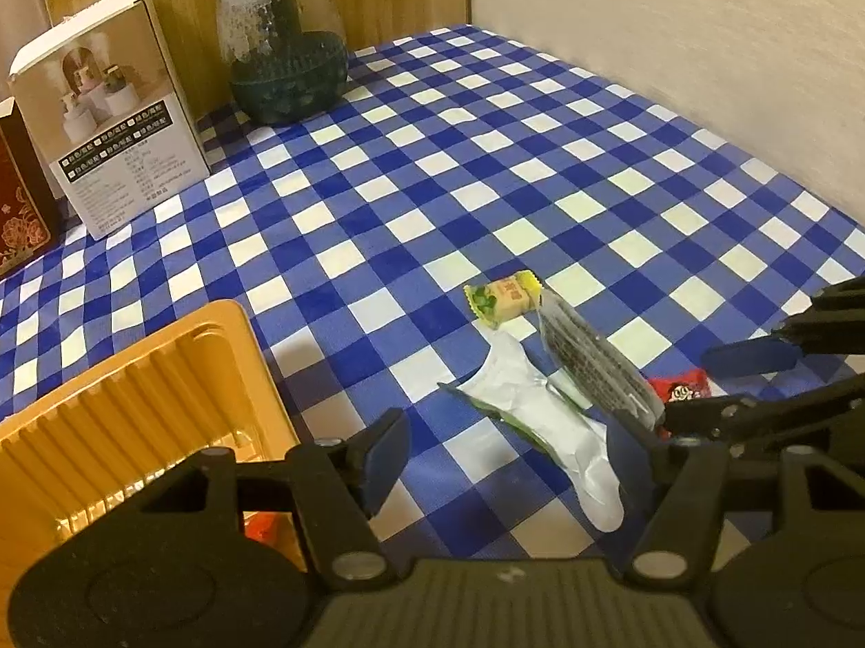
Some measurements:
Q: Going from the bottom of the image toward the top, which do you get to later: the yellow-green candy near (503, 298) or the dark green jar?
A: the dark green jar
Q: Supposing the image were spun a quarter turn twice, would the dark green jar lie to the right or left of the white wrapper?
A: right
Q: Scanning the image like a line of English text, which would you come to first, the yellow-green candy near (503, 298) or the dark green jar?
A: the dark green jar
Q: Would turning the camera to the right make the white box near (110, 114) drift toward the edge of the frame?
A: yes
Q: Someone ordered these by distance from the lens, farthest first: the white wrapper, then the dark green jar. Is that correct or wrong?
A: wrong
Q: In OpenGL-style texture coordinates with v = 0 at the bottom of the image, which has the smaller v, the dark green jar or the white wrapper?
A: the white wrapper
